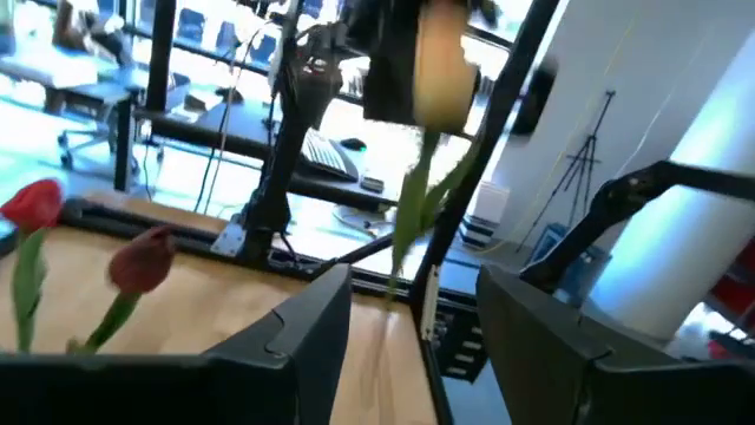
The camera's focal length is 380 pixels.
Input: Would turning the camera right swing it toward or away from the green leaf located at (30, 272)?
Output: Away from
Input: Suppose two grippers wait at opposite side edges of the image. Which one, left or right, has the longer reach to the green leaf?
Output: Right
